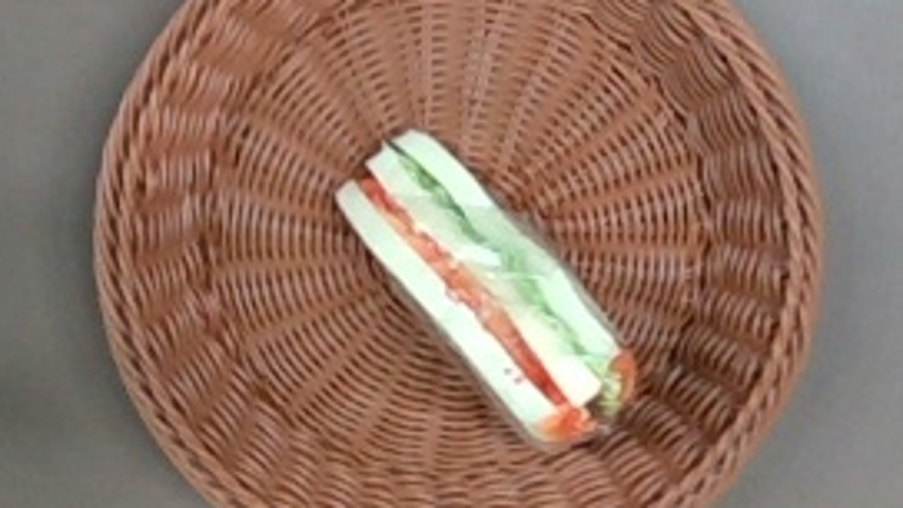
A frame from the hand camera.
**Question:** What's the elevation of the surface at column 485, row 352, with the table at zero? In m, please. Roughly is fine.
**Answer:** about 0.11 meters

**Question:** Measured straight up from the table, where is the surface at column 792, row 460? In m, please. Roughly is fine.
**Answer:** about 0.00 meters

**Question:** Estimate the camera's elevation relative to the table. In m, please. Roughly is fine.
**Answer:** about 0.57 meters

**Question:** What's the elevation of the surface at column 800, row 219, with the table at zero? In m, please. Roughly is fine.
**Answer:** about 0.06 meters

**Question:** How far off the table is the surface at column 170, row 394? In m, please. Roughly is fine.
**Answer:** about 0.05 meters

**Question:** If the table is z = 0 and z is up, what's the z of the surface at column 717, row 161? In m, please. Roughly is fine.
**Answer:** about 0.02 meters

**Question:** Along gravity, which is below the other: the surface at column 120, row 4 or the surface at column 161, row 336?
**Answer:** the surface at column 120, row 4

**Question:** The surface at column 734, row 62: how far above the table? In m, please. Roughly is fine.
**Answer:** about 0.05 meters

